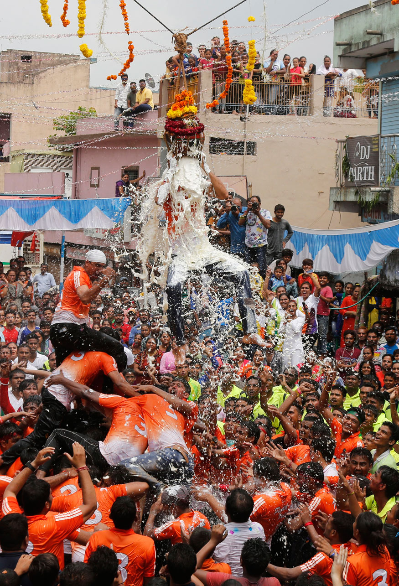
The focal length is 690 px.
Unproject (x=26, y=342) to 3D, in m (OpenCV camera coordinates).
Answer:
(-2.23, 0.64, 8.93)

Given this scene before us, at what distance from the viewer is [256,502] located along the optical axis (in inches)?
190

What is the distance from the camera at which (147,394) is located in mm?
5926

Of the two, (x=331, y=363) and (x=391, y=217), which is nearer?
(x=331, y=363)

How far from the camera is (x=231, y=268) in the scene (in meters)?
7.17

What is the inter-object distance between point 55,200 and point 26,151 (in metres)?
10.9

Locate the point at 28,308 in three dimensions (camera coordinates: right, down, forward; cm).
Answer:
(-266, 24, 1076)

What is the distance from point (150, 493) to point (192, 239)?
270 cm

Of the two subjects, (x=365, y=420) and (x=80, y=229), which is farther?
(x=80, y=229)

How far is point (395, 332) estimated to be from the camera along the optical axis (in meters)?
8.81

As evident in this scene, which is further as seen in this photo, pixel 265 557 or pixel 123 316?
pixel 123 316

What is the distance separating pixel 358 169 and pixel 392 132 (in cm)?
127

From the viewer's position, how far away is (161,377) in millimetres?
7410

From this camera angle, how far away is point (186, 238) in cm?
698

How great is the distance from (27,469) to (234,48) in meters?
10.7

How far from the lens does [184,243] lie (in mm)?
6988

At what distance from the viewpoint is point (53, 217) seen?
15.3 m

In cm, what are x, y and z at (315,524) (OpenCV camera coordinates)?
(80, 160, 480)

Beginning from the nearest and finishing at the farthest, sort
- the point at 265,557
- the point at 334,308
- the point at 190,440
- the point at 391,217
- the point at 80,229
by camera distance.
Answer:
1. the point at 265,557
2. the point at 190,440
3. the point at 334,308
4. the point at 391,217
5. the point at 80,229

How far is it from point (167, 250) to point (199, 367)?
4.70 feet

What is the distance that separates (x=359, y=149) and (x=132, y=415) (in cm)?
963

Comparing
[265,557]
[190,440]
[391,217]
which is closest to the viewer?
[265,557]

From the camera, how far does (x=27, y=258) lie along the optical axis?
2084 cm
